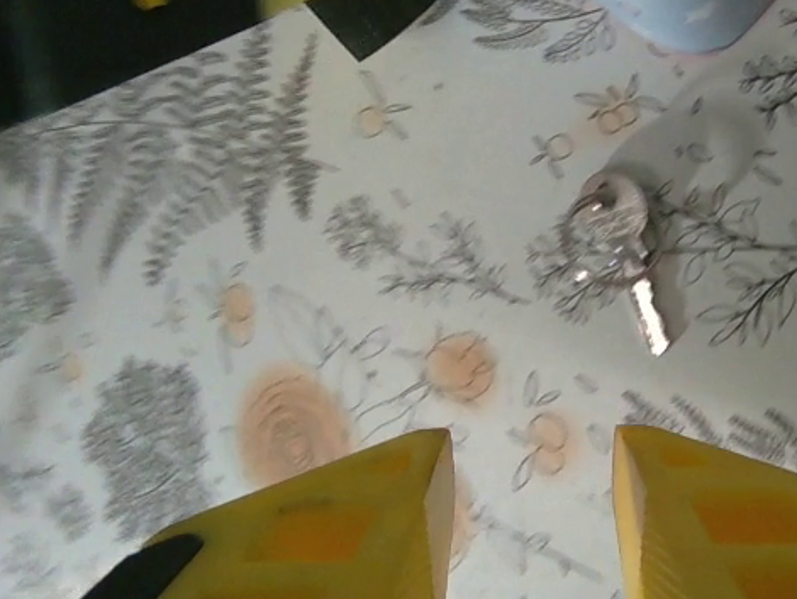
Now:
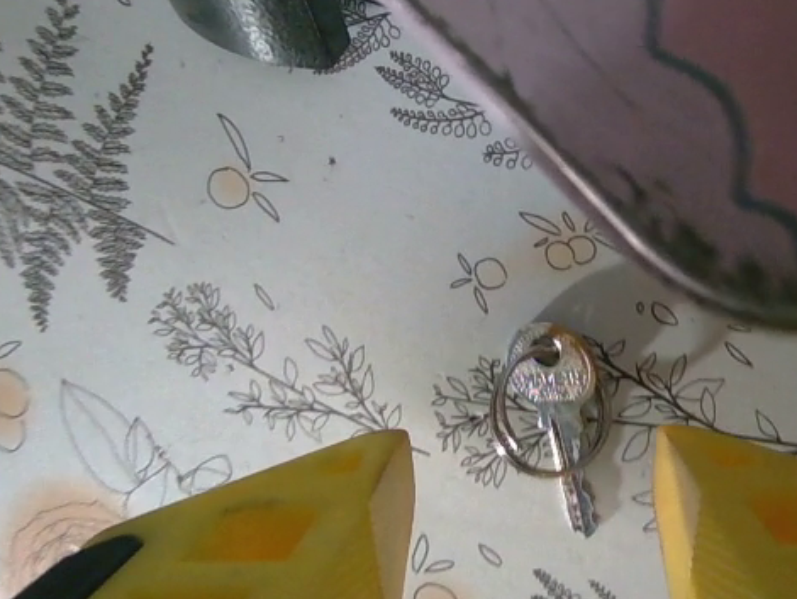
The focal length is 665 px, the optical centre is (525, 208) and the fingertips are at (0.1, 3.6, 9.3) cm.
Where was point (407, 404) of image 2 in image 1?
[509, 263]
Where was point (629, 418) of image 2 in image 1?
[684, 246]
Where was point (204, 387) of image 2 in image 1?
[364, 275]
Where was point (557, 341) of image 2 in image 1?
[614, 190]
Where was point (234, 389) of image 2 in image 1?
[385, 273]
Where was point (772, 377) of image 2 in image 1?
out of view
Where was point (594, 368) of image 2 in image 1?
[647, 207]
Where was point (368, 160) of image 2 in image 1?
[463, 80]
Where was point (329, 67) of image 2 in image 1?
[429, 18]
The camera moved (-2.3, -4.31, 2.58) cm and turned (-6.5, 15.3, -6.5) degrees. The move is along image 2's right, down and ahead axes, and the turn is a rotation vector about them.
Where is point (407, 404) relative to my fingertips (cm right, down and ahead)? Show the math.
Match in image 1: (509, 263)
Lens distortion: small
With the camera's turn undone = (509, 263) rotated by (6.5, -15.3, 6.5) degrees = (324, 175)
Shift in y = 175 − 404 = -229 px
Pixels from centre = 175 − 208 = -33 px
Depth = (focal length × move down − pixels from centre × move ahead) / shift = (665 × (-4.31) − (-33) × 2.58) / (-229) = (-2866.15 − (-85.14)) / (-229) = -2781.01 / (-229) = 12.1 cm
Right of the camera = (x − centre x) × depth / focal length = (407 − 525) × 12.1 / 665 = -2.1 cm
Down from the camera = (y − centre y) × depth / focal length = (404 − 208) × 12.1 / 665 = 3.6 cm
From the fingertips = (right, down, depth) − fingertips = (-2.1, 3.6, 12.1) − (0.1, 3.6, 9.3) = (-2.2, 0.0, 2.8) cm
Between the fingers? no
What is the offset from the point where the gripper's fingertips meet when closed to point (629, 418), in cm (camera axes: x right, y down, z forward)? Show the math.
Match in image 1: (684, 246)
Lens distortion: small
With the camera's turn undone = (684, 246) rotated by (6.5, -15.3, 6.5) degrees = (503, 178)
Shift in y = 178 − 418 = -240 px
Pixels from centre = 178 − 208 = -30 px
Depth = (focal length × move down − pixels from centre × move ahead) / shift = (665 × (-4.31) − (-30) × 2.58) / (-240) = (-2866.15 − (-77.4)) / (-240) = -2788.75 / (-240) = 11.6 cm
Right of the camera = (x − centre x) × depth / focal length = (629 − 525) × 11.6 / 665 = 1.8 cm
Down from the camera = (y − centre y) × depth / focal length = (418 − 208) × 11.6 / 665 = 3.7 cm
From the fingertips = (right, down, depth) − fingertips = (1.8, 3.7, 11.6) − (0.1, 3.6, 9.3) = (1.7, 0.1, 2.3) cm
Between the fingers? no
